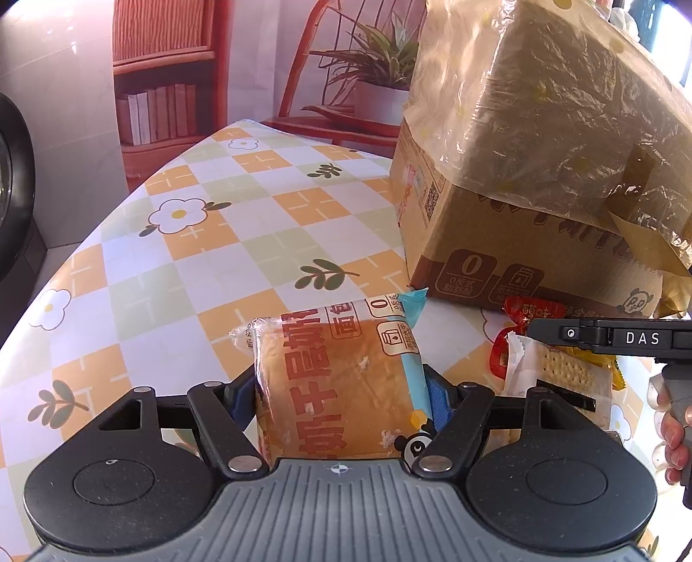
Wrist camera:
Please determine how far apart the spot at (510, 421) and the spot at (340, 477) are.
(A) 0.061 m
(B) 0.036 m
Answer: A
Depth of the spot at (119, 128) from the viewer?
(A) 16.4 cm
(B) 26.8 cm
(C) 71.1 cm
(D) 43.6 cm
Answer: D
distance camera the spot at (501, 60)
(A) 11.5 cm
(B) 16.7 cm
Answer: A
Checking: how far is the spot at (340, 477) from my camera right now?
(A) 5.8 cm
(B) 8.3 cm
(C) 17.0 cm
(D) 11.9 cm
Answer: A
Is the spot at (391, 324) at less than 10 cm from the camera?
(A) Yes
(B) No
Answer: B
